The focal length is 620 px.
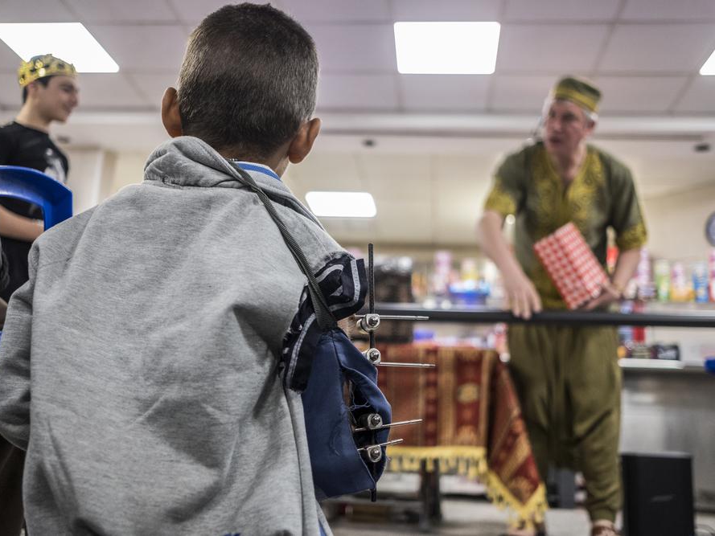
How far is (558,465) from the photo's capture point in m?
1.75

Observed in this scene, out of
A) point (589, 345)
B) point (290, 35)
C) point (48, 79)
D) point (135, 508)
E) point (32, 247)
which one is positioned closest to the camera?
point (135, 508)

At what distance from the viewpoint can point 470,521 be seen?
2.26 metres

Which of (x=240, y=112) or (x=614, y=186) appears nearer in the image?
(x=240, y=112)

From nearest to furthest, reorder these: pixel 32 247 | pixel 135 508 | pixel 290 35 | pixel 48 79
pixel 135 508
pixel 32 247
pixel 290 35
pixel 48 79

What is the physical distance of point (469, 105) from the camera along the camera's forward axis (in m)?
4.51

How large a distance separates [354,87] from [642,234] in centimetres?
281

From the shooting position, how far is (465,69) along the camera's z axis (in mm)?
3954

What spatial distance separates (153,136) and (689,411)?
4185 millimetres

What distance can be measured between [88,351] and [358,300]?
9.4 inches

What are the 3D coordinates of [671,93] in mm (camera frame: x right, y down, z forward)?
(2071, -1150, 4148)

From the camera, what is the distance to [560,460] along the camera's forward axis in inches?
68.5

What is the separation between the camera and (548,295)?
5.95 feet

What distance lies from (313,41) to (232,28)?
4.4 inches

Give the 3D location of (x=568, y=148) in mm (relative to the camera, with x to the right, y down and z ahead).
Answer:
(624, -355, 1858)

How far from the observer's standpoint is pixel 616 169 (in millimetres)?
1847

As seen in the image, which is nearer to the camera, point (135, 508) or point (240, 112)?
point (135, 508)

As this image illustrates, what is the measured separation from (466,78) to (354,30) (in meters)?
0.95

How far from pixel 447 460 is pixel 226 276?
4.91 ft

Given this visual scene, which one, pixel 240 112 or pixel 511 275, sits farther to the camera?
pixel 511 275

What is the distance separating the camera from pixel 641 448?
11.6ft

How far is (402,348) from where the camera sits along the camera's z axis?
2072mm

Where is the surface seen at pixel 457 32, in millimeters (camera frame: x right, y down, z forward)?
(558, -1321, 3504)
